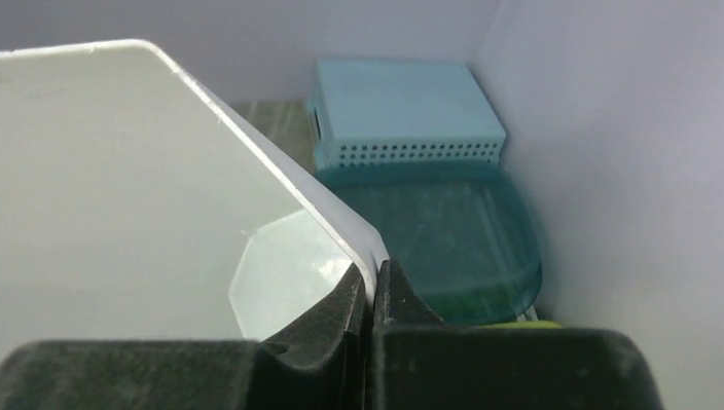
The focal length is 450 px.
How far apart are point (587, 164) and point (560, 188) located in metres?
0.06

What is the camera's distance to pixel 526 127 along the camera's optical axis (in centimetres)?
63.9

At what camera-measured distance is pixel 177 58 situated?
0.69 meters

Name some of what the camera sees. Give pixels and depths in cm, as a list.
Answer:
- thin white wall (108, 173): 20.0 cm
- teal lid (446, 234): 66.6 cm
- light blue perforated basket (405, 110): 67.1 cm

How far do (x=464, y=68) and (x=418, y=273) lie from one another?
0.38 meters

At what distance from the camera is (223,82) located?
0.74 metres

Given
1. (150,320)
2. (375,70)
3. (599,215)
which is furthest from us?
(375,70)

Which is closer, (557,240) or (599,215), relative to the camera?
(599,215)

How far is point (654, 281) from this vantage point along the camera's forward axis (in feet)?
1.42

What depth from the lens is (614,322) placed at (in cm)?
49.3

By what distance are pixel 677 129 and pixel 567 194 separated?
0.17 metres

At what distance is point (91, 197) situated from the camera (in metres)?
0.21

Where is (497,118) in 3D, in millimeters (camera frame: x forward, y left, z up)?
(692, -214, 137)

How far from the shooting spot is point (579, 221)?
53.9cm

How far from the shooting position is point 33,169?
0.622 ft

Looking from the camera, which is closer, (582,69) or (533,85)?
(582,69)

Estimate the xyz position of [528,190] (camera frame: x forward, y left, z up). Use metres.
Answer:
(0.642, -0.246, 0.021)

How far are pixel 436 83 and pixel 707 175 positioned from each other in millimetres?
434
